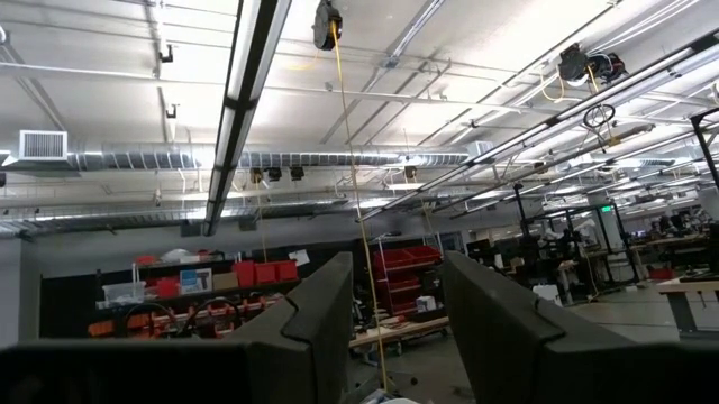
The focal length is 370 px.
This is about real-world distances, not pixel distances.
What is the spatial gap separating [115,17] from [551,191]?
5659 mm

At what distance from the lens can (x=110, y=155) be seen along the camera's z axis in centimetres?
337.7

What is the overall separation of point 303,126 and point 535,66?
96.41 inches

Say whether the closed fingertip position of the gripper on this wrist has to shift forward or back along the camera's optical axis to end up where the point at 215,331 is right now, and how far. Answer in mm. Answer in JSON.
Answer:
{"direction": "forward", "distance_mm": 2064}

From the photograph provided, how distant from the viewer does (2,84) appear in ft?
8.759

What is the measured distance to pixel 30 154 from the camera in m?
3.095

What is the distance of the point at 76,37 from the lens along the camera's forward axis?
241.1 centimetres

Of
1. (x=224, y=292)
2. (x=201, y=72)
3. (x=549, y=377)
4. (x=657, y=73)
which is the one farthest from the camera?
(x=657, y=73)

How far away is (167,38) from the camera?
2531 millimetres

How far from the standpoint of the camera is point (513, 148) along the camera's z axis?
5193 millimetres

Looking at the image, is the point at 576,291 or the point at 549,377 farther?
the point at 576,291

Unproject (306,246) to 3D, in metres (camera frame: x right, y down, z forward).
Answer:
(-0.791, 0.610, 5.238)

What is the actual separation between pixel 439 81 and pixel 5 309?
541.9 centimetres

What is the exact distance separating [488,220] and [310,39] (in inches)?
161.03

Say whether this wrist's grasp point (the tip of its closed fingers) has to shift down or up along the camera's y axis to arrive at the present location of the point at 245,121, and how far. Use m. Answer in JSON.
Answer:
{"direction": "up", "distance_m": 0.638}

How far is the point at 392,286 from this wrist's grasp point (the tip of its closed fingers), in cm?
509.8

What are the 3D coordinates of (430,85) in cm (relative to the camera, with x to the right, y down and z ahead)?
(70.6, -119.7, 366.5)

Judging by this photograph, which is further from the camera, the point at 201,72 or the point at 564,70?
the point at 564,70

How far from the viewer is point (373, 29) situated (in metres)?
2.802

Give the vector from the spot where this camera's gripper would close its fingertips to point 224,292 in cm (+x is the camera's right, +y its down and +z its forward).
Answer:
(-85.4, 52.6, 212.1)

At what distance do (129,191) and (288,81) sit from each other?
2.605 m

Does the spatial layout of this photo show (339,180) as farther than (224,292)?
Yes

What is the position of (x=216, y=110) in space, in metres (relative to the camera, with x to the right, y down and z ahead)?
(-1.357, -0.878, 3.390)

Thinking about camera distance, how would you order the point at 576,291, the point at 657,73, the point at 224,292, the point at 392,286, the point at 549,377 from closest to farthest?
the point at 549,377
the point at 224,292
the point at 657,73
the point at 392,286
the point at 576,291

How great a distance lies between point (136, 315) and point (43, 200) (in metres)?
2.671

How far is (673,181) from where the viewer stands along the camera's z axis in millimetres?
5339

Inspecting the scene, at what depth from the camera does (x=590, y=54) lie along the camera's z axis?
354.0 cm
